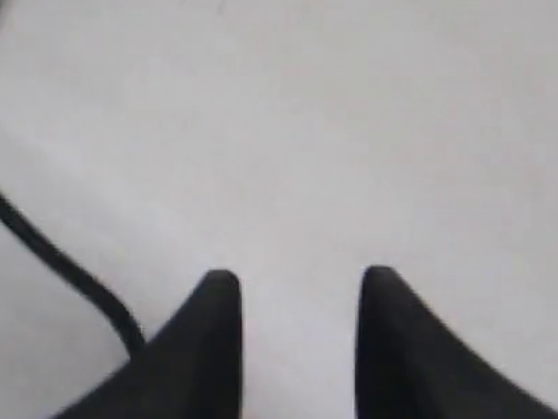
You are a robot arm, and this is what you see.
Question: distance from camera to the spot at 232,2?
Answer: roughly 26.2 centimeters

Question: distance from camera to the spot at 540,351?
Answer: roughly 29.1 centimeters

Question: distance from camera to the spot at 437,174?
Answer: roughly 28.2 centimeters

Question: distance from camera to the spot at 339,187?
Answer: roughly 27.2 centimeters

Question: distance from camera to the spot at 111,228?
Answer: roughly 25.1 centimeters

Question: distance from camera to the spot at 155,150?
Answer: roughly 25.5 centimeters

